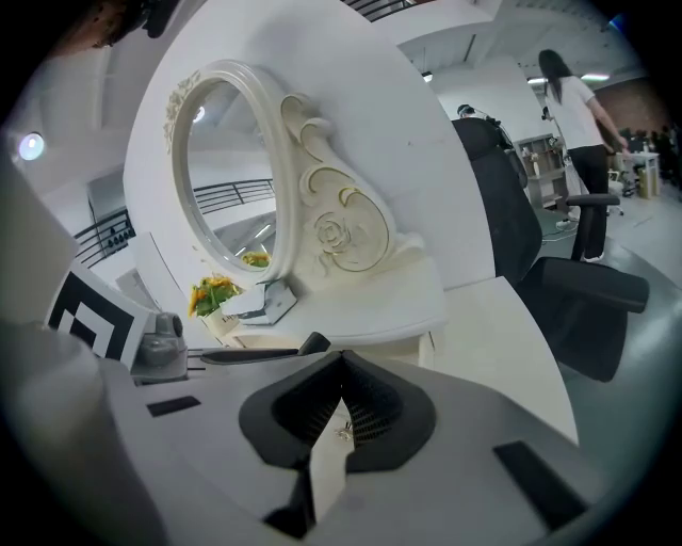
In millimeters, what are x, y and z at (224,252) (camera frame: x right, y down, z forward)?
(-405, -71, 481)

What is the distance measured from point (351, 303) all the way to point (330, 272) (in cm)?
9.4

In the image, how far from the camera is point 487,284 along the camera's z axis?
0.733 ft

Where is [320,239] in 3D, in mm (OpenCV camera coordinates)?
(-34, -53, 251)

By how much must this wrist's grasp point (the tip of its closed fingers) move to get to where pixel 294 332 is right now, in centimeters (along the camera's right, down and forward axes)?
(-6.7, 4.0, 13.2)

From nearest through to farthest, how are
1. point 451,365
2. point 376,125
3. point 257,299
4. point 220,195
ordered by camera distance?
point 451,365, point 376,125, point 257,299, point 220,195

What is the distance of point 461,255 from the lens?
0.755ft

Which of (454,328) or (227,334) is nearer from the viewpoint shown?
(454,328)

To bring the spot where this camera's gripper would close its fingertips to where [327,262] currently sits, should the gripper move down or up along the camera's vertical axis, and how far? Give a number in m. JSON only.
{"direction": "up", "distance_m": 0.072}

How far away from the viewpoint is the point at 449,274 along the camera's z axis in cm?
24.8

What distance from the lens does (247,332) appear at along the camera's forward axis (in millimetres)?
350

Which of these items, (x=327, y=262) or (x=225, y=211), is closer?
(x=327, y=262)

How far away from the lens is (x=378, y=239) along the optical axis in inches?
9.31

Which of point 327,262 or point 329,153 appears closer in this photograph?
point 329,153

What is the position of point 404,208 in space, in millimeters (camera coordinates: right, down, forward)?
(99, -102, 235)

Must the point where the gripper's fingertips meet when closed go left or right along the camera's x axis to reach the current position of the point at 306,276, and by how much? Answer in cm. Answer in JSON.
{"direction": "left", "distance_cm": 6.9}

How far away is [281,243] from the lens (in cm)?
30.1

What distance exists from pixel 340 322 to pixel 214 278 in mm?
476

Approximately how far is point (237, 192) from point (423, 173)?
16.339 ft

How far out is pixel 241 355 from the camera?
135 millimetres

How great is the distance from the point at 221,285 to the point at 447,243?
0.60m

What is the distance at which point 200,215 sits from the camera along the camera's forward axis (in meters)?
0.46

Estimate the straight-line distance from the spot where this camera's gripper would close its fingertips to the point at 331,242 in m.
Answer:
0.17

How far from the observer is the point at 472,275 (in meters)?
0.23

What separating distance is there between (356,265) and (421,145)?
0.711 feet

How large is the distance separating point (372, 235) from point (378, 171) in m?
0.10

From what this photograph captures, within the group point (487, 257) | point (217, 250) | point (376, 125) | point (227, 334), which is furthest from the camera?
point (217, 250)
